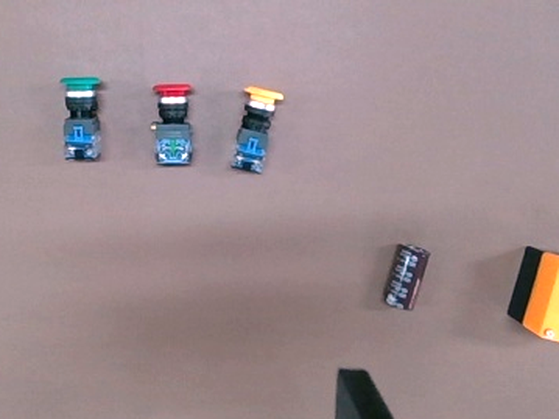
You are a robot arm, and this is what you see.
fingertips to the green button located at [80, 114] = 44.7cm
